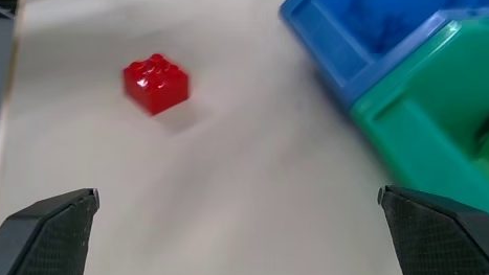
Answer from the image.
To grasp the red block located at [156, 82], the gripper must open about 38 mm.
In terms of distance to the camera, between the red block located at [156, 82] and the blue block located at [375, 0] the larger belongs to the blue block.
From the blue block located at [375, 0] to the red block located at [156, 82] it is 179 mm.
